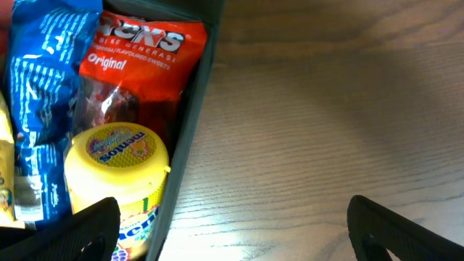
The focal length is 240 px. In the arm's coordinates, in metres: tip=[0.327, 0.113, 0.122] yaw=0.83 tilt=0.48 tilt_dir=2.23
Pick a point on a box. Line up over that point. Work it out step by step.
Box: pixel (208, 14)
Where the gripper would land: (218, 171)
Gap right in the picture ≈ -0.012 m
Gap up in the picture ≈ 0.152 m
Picture right, in the arm's axes = (cos(yaw), sin(yaw)) = (cos(0.83), sin(0.83)) = (0.675, 0.738)
Picture up, in the arm's axes = (-sin(yaw), cos(yaw)) = (-0.738, 0.675)
Move = gap right × picture right + gap up × picture up = -0.012 × (0.675, 0.738) + 0.152 × (-0.738, 0.675) = (-0.120, 0.094) m
New position = tip + move = (0.327, 0.113) + (-0.120, 0.094) = (0.207, 0.207) m
Length of the move = √((-0.120)² + 0.094²) = 0.152 m
Lined up before the move (within 0.02 m)? 0.152 ≥ 0.02, so no
